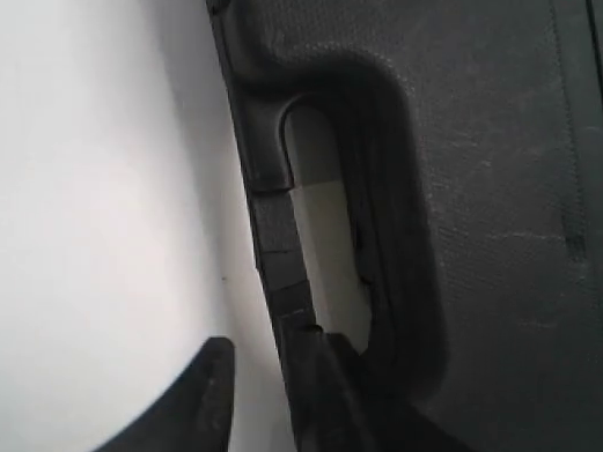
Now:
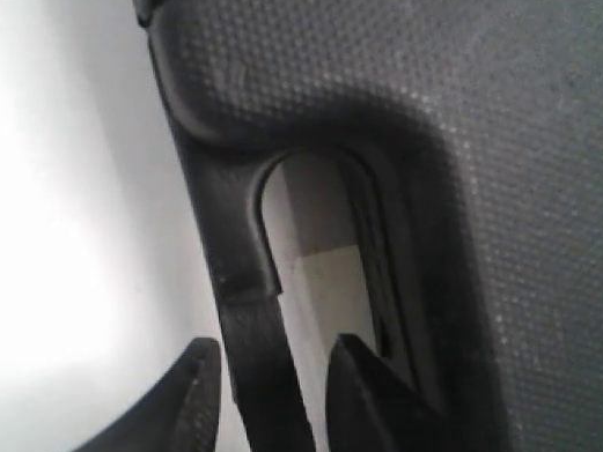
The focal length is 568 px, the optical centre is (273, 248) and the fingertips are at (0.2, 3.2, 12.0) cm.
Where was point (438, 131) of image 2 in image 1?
[395, 79]
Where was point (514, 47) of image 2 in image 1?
[442, 31]
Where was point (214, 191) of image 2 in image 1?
[255, 119]
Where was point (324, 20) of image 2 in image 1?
[331, 9]
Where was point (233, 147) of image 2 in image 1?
[272, 85]
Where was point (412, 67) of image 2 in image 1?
[381, 40]
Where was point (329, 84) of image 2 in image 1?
[333, 47]
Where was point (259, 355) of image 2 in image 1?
[276, 232]
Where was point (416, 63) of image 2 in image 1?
[383, 37]
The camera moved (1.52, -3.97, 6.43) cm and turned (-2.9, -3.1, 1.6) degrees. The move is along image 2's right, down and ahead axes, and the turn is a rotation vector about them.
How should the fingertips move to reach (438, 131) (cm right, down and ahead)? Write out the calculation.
Same point in image 1: (395, 79)
Lens distortion: small
Corrected for the turn = (395, 79) rotated by (2.9, 3.1, -1.6) degrees = (425, 41)
Disparity in y = 41 - 131 = -90 px
Pixels from centre = 41 - 248 = -207 px
Depth = (focal length * move down - pixels from centre * move ahead) / disparity = (568 * (-3.97) - (-207) * 6.43) / (-90) = (-2254.96 - (-1331.01)) / (-90) = -923.95 / (-90) = 10.3 cm
Right of the camera = (x - centre x) * depth / focal length = (438 - 273) * 10.3 / 568 = 3.0 cm
Down from the camera = (y - centre y) * depth / focal length = (131 - 248) * 10.3 / 568 = -2.1 cm
Offset = (right, down, depth) - fingertips = (3.0, -2.1, 10.3) - (0.2, 3.2, 12.0) = (2.8, -5.3, -1.7) cm
If I closed now, would that point be between the fingertips? no
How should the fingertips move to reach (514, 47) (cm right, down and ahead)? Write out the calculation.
Same point in image 1: (442, 31)
Lens distortion: small
Corrected for the turn = (442, 31) rotated by (2.9, 3.1, -1.6) degrees = (473, -12)
Disparity in y = -12 - 47 = -59 px
Pixels from centre = -12 - 248 = -260 px
Depth = (focal length * move down - pixels from centre * move ahead) / disparity = (568 * (-3.97) - (-260) * 6.43) / (-59) = (-2254.96 - (-1671.8)) / (-59) = -583.16 / (-59) = 9.9 cm
Right of the camera = (x - centre x) * depth / focal length = (514 - 273) * 9.9 / 568 = 4.2 cm
Down from the camera = (y - centre y) * depth / focal length = (47 - 248) * 9.9 / 568 = -3.5 cm
Offset = (right, down, depth) - fingertips = (4.2, -3.5, 9.9) - (0.2, 3.2, 12.0) = (4.0, -6.7, -2.1) cm
If I closed now, would that point be between the fingertips? no
